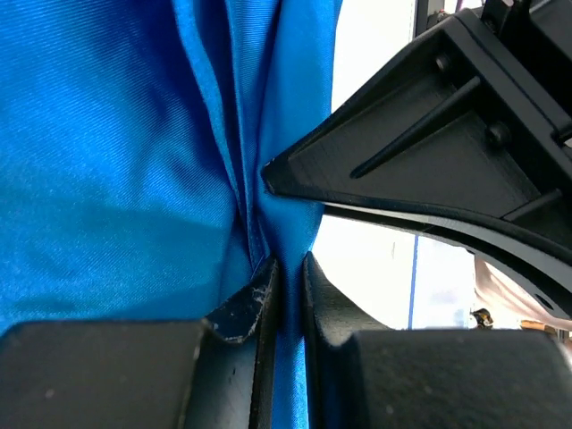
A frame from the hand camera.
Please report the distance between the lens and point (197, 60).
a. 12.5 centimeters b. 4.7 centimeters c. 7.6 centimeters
a
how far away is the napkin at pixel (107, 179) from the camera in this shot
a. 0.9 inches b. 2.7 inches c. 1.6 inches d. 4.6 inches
d
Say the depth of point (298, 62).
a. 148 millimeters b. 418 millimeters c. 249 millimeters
a
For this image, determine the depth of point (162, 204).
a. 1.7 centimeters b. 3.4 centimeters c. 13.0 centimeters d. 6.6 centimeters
c
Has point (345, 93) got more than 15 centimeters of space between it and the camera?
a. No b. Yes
b
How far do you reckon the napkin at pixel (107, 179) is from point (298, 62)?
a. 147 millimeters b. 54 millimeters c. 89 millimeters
c
